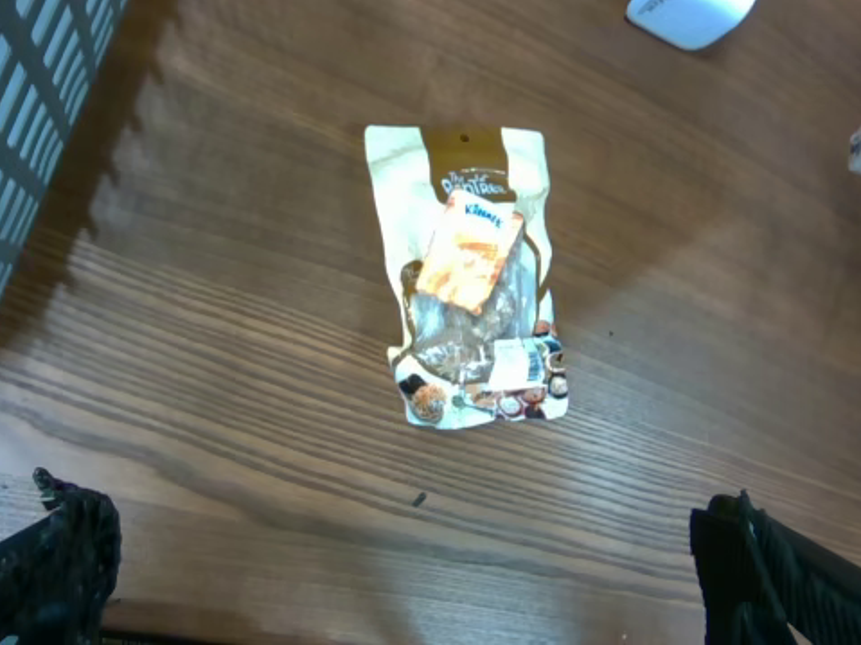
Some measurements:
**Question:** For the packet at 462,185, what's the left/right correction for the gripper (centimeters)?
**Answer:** 3.8 cm right.

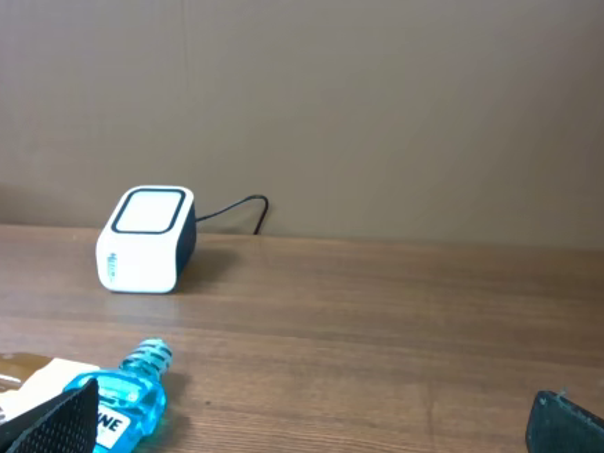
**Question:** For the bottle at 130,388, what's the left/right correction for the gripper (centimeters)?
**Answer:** 12.6 cm left.

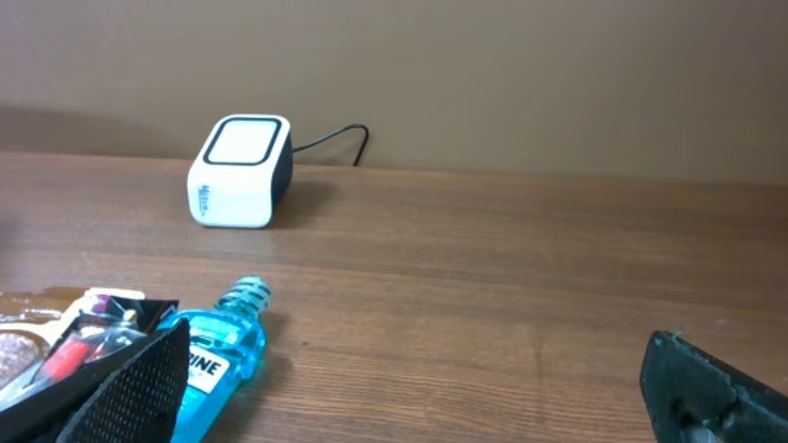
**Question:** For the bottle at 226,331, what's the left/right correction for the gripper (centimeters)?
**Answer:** 12.3 cm left.

